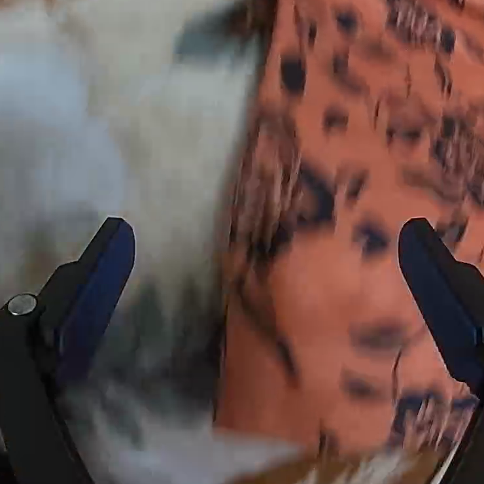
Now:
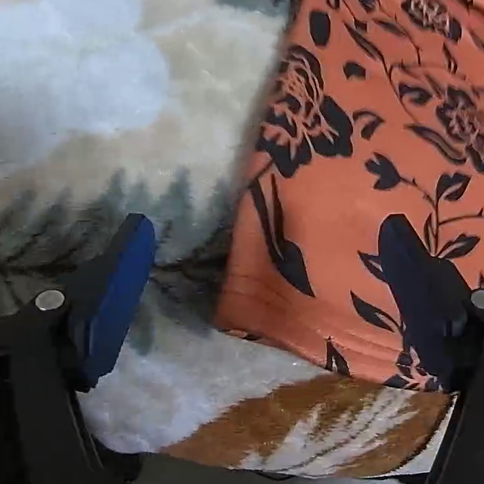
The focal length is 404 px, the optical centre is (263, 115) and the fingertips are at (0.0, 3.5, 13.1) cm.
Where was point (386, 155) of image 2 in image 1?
[374, 216]
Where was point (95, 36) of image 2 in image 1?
[39, 128]
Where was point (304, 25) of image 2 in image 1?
[275, 71]
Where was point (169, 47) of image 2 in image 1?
[121, 128]
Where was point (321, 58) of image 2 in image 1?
[296, 111]
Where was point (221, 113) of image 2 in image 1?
[186, 203]
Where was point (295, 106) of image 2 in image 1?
[270, 182]
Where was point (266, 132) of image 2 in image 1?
[238, 222]
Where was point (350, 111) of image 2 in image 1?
[332, 171]
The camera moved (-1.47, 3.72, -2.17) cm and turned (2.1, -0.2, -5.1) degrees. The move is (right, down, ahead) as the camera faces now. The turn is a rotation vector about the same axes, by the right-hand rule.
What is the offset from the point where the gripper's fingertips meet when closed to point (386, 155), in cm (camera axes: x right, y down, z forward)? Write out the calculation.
Match in image 1: (374, 216)
Lens distortion: small
Corrected for the turn = (374, 216) rotated by (-2.1, 0.2, 5.1) degrees = (366, 242)
Disparity in y = 242 - 155 = 87 px
Pixels from centre = 242 - 115 = 127 px
Depth = (focal length × move down - pixels from centre × move ahead) / disparity = (404 × 3.72 - 127 × (-2.17)) / 87 = (1502.88 - (-275.59)) / 87 = 1778.47 / 87 = 20.4 cm
Right of the camera ≈ 6.5 cm
Down from the camera ≈ 2.1 cm
Offset = (right, down, depth) - fingertips = (6.5, 2.1, 20.4) - (0.0, 3.5, 13.1) = (6.5, -1.4, 7.3) cm
Between the fingers? no
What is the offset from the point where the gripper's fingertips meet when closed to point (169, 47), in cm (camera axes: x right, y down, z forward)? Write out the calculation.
Match in image 1: (121, 128)
Lens distortion: small
Corrected for the turn = (121, 128) rotated by (-2.1, 0.2, 5.1) degrees = (121, 130)
Disparity in y = 130 - 47 = 83 px
Pixels from centre = 130 - 115 = 15 px
Depth = (focal length × move down - pixels from centre × move ahead) / disparity = (404 × 3.72 - 15 × (-2.17)) / 83 = (1502.88 - (-32.55)) / 83 = 1535.43 / 83 = 18.5 cm
Right of the camera ≈ -4.4 cm
Down from the camera ≈ -3.2 cm
Offset = (right, down, depth) - fingertips = (-4.4, -3.2, 18.5) - (0.0, 3.5, 13.1) = (-4.4, -6.7, 5.4) cm
Between the fingers? no
